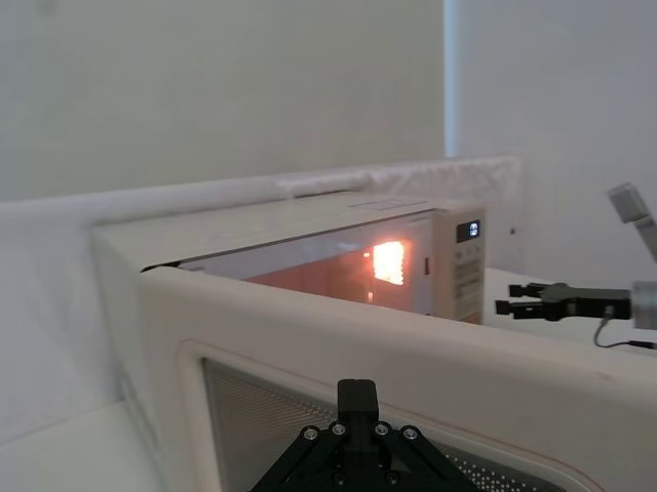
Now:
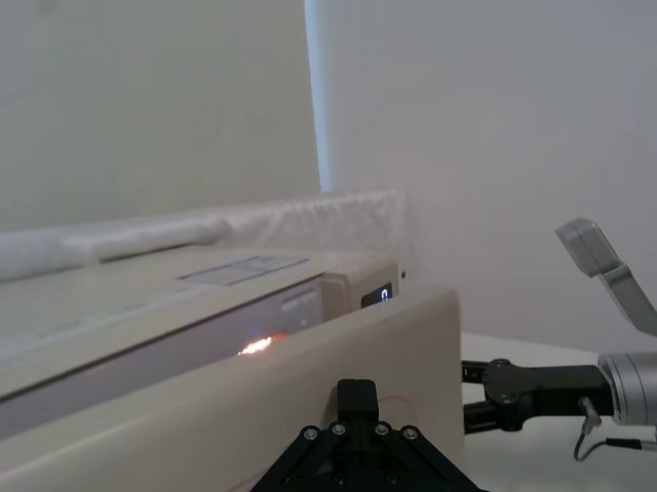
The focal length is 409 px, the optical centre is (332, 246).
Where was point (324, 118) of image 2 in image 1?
[454, 89]
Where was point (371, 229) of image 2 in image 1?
[485, 188]
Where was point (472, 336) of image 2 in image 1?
hidden
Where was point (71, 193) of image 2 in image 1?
[271, 153]
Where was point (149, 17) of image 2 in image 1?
[323, 23]
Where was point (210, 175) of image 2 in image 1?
[358, 140]
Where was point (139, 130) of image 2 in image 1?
[312, 108]
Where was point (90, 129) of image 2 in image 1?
[283, 109]
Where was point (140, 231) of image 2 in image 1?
[316, 179]
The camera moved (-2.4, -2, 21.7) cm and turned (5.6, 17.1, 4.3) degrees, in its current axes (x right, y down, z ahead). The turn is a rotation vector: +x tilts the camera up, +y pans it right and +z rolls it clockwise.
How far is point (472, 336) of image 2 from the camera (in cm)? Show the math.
In image 1: hidden, so can't triangulate
Depth by eye ≈ 78.0 cm
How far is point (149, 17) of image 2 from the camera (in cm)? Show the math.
In image 1: (323, 23)
Lens distortion: small
Without the rotation = (323, 23) rotated by (-5.6, -17.1, -4.3) degrees = (184, 67)
Disparity in y = 67 − 17 = 50 px
Pixels from centre = 67 − 246 = -179 px
Depth = (focal length × move down − pixels from centre × move ahead) / disparity = (409 × (-2) − (-179) × 21.7) / 50 = (-818 − (-3884.3)) / 50 = 3066.3 / 50 = 61.3 cm
